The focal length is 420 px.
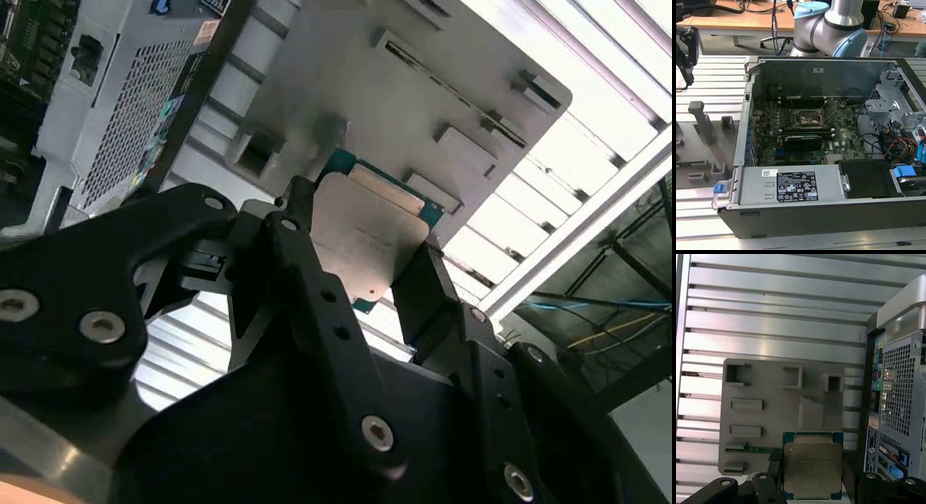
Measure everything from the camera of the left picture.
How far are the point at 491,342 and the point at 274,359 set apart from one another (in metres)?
0.062

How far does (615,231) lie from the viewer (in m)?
1.294

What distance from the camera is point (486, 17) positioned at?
307mm

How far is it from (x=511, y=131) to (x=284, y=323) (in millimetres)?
298

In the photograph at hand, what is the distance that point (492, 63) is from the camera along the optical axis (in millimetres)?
320

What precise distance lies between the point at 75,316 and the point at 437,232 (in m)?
0.360

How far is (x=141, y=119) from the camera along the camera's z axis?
266mm

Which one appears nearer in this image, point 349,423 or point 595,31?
point 349,423

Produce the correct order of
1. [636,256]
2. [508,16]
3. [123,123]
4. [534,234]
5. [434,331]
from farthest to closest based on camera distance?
1. [636,256]
2. [534,234]
3. [508,16]
4. [123,123]
5. [434,331]

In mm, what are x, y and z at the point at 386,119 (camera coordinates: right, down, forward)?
(43, -107, 343)

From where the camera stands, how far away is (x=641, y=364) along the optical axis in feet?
5.061

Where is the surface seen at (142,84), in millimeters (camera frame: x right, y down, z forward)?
(-107, -92, 229)

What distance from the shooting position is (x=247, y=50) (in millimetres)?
325

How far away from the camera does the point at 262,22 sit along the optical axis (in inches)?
12.41

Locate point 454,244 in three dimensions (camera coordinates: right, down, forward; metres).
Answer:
(0.117, -0.005, 0.406)

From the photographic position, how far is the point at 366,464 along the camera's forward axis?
56mm

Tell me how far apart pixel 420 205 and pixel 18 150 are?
1.199ft

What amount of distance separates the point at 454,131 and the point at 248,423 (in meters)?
0.318

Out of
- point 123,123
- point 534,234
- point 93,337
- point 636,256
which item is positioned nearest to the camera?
point 93,337

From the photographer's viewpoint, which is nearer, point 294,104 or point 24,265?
point 24,265

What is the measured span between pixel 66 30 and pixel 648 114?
46.5 centimetres

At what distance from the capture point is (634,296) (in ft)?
4.602

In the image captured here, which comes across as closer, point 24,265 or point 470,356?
point 24,265
